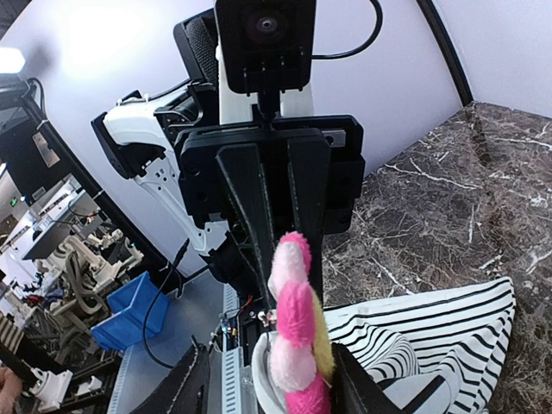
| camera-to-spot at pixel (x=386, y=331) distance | 35.3 centimetres |
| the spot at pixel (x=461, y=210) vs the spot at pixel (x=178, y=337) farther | the spot at pixel (x=178, y=337) |
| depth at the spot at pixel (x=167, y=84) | 62.8 centimetres |
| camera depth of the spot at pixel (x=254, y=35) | 9.8 centimetres |
